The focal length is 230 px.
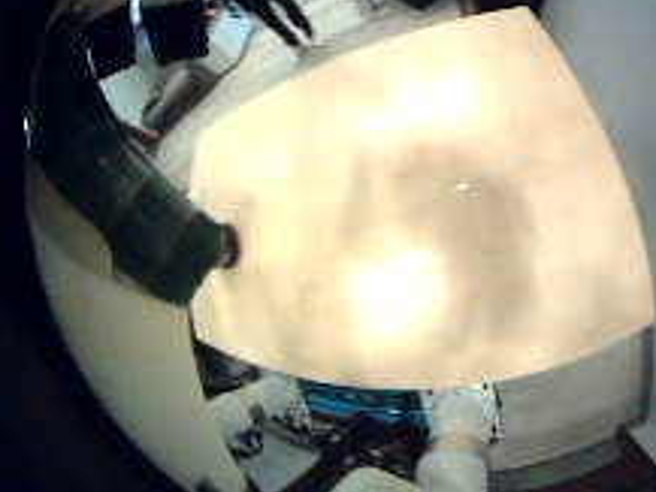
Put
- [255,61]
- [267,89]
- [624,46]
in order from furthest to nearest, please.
[255,61]
[267,89]
[624,46]

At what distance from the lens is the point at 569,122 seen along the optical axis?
0.618 ft

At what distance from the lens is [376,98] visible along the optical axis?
41.1 cm

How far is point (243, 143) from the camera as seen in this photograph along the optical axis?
667 mm

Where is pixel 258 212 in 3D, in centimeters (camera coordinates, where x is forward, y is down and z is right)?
(60.2, -7.3, -17.5)

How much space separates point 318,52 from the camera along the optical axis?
150.6 cm

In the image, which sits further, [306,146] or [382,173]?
[306,146]

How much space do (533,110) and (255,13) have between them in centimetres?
196.8

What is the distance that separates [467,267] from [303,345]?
38.0cm

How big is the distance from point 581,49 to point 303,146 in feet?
4.034

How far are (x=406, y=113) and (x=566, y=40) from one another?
1097mm

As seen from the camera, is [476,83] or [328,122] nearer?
[476,83]

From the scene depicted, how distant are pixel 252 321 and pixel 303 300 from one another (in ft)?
0.656

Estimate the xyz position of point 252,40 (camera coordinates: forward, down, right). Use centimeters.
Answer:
(220.2, -230.1, -123.7)

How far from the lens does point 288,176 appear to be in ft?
1.786

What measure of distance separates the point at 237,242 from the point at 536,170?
0.697m

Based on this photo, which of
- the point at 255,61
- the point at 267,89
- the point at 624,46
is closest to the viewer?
the point at 624,46

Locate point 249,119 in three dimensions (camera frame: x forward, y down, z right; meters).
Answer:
(0.665, -0.358, -0.273)

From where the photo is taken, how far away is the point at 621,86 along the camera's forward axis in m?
0.175

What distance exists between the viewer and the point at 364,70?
1.412 feet

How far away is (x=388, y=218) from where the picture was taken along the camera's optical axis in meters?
0.401

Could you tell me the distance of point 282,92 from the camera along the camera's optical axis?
588mm
